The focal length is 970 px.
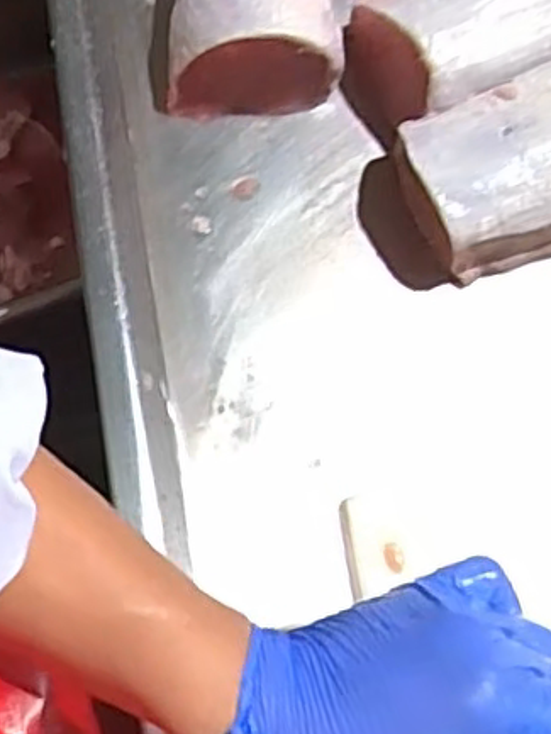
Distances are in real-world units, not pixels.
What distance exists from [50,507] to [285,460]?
289 millimetres

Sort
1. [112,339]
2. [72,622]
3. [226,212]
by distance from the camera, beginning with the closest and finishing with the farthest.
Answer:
[72,622]
[112,339]
[226,212]

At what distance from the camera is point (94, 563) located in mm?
320

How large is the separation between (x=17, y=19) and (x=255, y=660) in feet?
4.209

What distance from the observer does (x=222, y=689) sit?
318 mm

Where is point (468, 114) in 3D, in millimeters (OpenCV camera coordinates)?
(120, -159, 632)

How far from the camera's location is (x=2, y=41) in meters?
1.429

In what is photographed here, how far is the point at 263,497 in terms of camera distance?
59.9 centimetres

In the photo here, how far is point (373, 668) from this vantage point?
1.067 ft

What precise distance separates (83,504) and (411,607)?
0.399 feet

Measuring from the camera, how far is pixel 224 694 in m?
0.318

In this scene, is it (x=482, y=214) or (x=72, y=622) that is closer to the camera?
(x=72, y=622)

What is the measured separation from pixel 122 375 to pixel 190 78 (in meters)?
0.216

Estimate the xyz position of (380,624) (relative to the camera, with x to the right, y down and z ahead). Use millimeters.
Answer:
(36, 90, 343)

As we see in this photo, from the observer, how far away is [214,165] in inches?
26.43

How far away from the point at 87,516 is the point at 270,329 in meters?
0.312

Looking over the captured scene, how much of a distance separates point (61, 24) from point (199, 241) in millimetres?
185

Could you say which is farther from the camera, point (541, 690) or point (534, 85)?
point (534, 85)

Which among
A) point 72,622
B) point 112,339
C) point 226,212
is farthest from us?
point 226,212

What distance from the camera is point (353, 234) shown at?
656mm

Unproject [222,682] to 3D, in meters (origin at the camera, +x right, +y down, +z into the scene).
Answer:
(-0.018, 0.105, 0.319)

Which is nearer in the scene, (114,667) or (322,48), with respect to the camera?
(114,667)

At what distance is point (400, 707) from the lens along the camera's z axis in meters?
0.314
